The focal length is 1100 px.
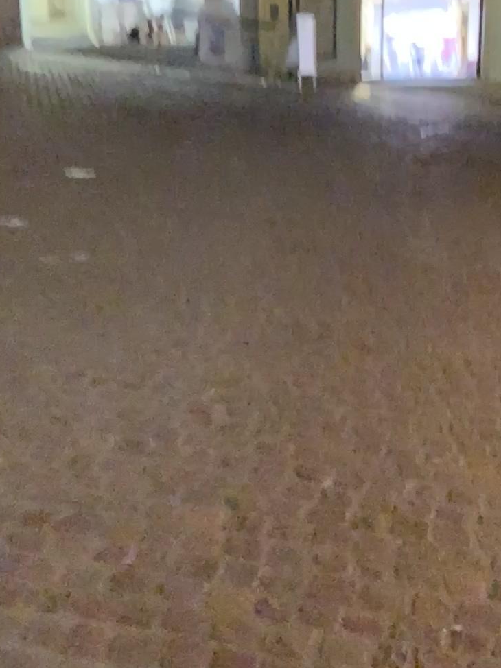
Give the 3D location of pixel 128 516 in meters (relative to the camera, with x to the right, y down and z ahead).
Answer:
(-0.29, 0.44, 2.71)

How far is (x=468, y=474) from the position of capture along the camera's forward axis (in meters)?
3.01

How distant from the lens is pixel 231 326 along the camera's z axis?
4166 mm

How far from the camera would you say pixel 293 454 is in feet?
10.1

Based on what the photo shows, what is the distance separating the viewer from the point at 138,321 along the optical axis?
13.7 ft

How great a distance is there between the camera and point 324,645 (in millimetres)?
2233

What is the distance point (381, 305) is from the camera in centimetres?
451

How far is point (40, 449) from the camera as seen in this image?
3054 mm

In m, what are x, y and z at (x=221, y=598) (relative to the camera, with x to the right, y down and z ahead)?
(-0.06, 0.56, 2.38)

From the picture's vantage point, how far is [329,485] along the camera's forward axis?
9.58 ft

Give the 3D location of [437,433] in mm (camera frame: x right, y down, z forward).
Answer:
(557, 298, 3271)

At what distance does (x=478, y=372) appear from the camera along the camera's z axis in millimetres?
3784
